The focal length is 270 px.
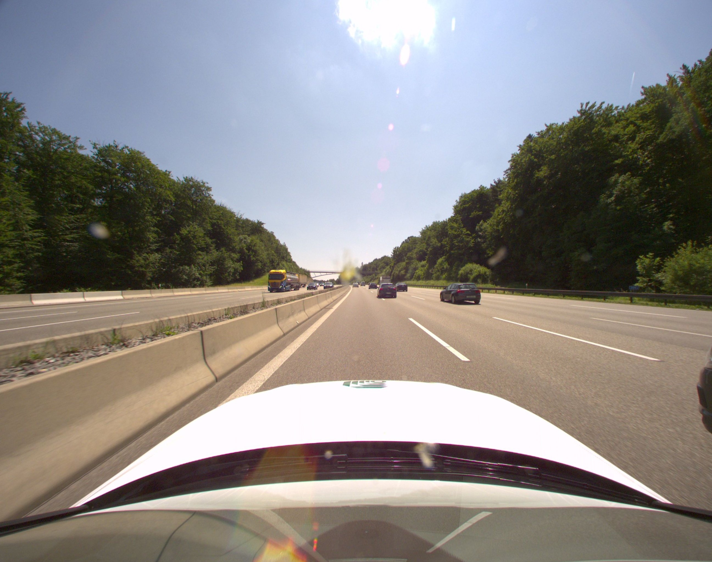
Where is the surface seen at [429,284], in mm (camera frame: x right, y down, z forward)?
(20287, 1501, 79154)

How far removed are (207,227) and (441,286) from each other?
198ft

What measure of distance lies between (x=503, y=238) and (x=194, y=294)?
56432 mm

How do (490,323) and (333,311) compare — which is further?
(333,311)

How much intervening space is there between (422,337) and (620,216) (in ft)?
121

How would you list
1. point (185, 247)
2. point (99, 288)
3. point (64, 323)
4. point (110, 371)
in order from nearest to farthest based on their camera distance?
point (110, 371)
point (64, 323)
point (99, 288)
point (185, 247)

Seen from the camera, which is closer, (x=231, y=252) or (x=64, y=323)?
(x=64, y=323)

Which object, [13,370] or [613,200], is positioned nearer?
[13,370]

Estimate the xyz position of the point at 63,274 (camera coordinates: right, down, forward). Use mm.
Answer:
(-6631, -115, 5930)

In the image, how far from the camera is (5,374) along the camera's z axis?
2789 millimetres

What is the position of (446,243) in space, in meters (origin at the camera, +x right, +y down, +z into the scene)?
(25.57, -10.59, 79.62)

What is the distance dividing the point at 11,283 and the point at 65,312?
107 centimetres

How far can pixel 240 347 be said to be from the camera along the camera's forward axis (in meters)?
5.18

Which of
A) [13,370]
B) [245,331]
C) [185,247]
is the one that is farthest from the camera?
[185,247]

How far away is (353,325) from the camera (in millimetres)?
9478

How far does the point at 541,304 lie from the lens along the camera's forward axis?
685 inches

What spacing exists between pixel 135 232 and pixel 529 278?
75957mm

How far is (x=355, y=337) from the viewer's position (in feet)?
24.2

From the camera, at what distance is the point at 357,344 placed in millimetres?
6494

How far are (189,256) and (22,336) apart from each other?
197 feet

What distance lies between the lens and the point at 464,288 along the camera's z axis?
17.0 m

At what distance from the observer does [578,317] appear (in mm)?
10899

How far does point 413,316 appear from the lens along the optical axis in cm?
1180
